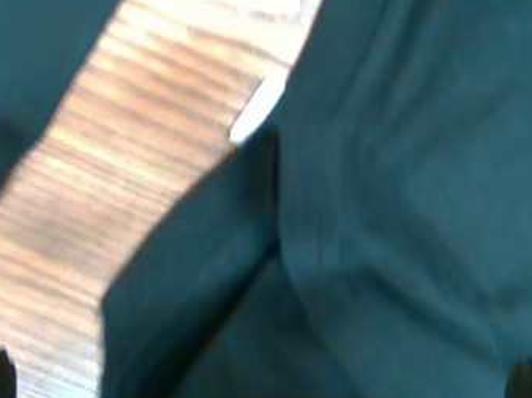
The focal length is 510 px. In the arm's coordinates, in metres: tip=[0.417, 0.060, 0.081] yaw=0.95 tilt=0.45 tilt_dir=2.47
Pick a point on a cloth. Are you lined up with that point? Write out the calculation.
Cloth: pixel (485, 209)
Spot straight below the gripper: (254, 286)
Offset right in the picture: about 0.083 m
Offset up in the picture: about 0.029 m
Picture right, in the arm's axes = (cos(yaw), sin(yaw)) = (cos(0.95), sin(0.95)) = (0.582, 0.813)
Picture up, in the arm's axes = (-sin(yaw), cos(yaw)) = (-0.813, 0.582)
Move = offset right * picture right + offset up * picture up = 0.083 * (0.582, 0.813) + 0.029 * (-0.813, 0.582) = (0.025, 0.084) m
New position = tip + move = (0.417, 0.060) + (0.025, 0.084) = (0.442, 0.144) m
Distance to move = sqrt(0.025^2 + 0.084^2) = 0.088 m
Lined up (within 0.02 m)? 0.088 >= 0.02, so no
